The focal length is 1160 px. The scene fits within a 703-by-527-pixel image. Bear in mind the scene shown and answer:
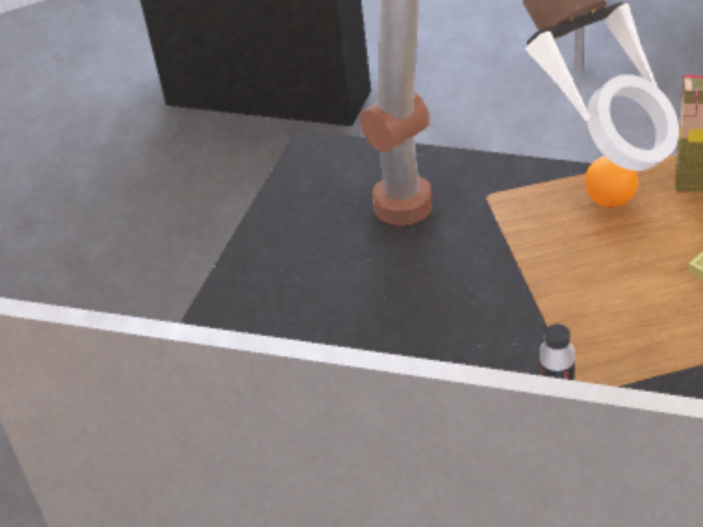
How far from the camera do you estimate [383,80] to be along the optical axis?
1.532m

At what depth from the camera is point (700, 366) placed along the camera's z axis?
4.662 feet

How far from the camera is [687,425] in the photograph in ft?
3.115

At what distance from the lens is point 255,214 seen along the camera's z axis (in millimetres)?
1737

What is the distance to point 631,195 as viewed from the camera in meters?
1.631

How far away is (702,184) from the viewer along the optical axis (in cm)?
165.5

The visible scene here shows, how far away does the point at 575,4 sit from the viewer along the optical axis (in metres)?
1.212

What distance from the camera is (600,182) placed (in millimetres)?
1621

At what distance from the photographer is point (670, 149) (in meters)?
1.226
